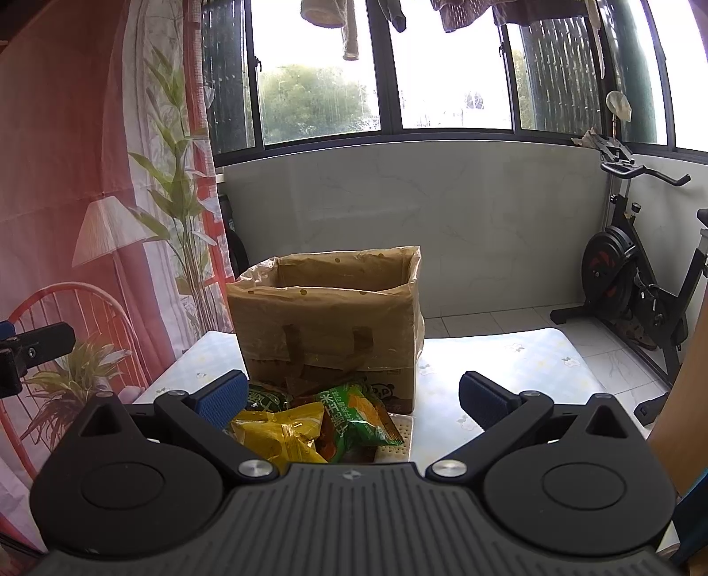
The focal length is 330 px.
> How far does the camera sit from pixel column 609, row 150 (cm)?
115 centimetres
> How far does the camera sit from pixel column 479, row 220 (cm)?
165 centimetres
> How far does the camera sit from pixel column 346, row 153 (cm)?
156 centimetres
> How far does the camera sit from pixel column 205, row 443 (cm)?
6 centimetres
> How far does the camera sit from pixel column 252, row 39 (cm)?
141 centimetres
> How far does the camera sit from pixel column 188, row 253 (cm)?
86 centimetres
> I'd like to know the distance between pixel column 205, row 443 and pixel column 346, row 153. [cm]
166 centimetres
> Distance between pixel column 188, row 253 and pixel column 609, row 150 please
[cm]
186 centimetres
